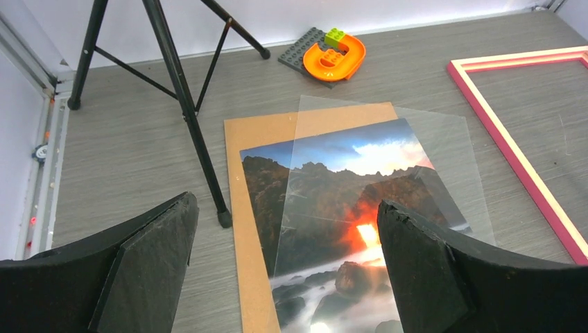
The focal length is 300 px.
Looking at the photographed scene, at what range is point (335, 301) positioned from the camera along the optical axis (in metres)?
0.372

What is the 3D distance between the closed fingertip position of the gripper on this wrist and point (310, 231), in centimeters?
27.9

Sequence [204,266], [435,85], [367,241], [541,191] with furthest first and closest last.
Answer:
1. [435,85]
2. [541,191]
3. [367,241]
4. [204,266]

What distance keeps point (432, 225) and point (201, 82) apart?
1.754 feet

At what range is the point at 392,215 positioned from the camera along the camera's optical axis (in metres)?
0.128

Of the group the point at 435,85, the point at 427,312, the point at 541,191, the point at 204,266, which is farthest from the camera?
the point at 435,85

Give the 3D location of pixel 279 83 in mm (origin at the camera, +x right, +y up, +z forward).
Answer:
(-27, 158, 566)

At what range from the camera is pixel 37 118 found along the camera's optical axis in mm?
511

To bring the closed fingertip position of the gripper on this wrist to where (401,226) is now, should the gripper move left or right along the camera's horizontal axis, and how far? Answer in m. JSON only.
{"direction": "right", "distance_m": 0.045}

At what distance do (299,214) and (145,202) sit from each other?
0.729 feet

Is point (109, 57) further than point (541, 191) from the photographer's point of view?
No

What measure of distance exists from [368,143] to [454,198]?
0.515 ft

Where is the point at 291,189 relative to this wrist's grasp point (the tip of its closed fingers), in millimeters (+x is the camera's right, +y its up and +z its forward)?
(-1, -14, 302)

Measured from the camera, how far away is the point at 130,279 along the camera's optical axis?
0.086 m

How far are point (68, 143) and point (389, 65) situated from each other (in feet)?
1.962

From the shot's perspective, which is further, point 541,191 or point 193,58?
point 193,58

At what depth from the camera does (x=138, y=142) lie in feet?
1.581

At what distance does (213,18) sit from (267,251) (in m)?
0.448

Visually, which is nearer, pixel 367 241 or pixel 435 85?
pixel 367 241

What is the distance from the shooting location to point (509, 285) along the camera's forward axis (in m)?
0.059

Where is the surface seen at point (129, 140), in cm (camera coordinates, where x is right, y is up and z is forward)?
(-26.7, 4.3, 48.3)

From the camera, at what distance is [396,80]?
58.9 cm

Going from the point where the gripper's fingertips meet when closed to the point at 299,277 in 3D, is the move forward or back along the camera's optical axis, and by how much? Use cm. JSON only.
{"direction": "forward", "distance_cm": 23.6}

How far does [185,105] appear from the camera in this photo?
344mm

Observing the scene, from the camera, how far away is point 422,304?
9.8cm

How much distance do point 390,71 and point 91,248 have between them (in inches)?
24.28

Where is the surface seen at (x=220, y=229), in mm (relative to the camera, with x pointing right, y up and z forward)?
(-102, -86, 414)
